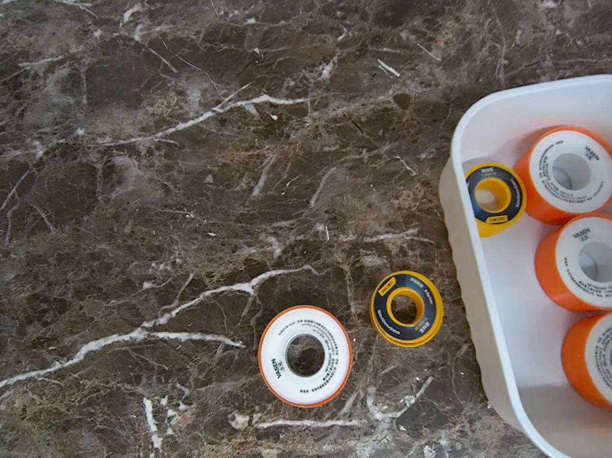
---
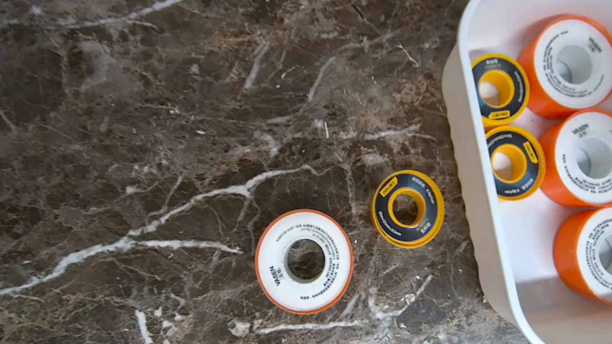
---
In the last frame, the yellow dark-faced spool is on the right.
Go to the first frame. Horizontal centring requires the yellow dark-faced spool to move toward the left.
